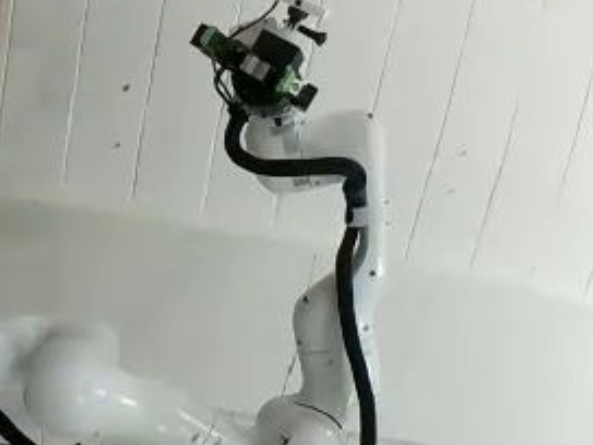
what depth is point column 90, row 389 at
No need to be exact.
I'd say 36 inches.
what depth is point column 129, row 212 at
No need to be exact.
I'd say 82 inches.
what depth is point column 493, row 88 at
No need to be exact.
I'd say 81 inches.
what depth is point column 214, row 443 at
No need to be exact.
I'd say 39 inches.
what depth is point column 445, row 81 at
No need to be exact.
I'd say 81 inches.
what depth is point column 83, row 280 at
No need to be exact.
I'd say 84 inches.
